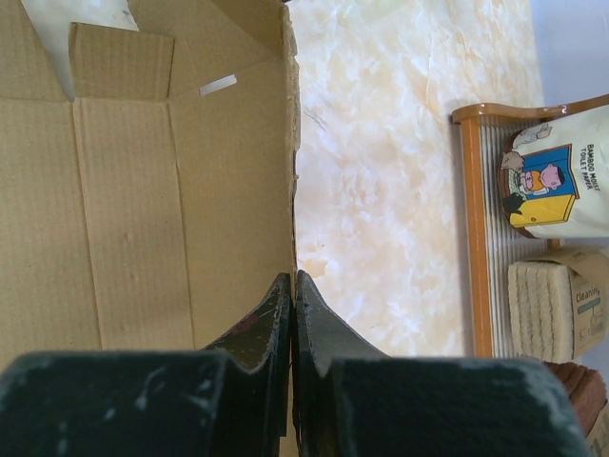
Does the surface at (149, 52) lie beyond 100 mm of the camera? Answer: yes
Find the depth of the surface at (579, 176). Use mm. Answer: 326
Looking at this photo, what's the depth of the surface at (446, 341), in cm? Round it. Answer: 37
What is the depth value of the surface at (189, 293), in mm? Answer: 215
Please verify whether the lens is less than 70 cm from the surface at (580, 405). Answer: yes
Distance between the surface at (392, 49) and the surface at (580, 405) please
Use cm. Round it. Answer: 40
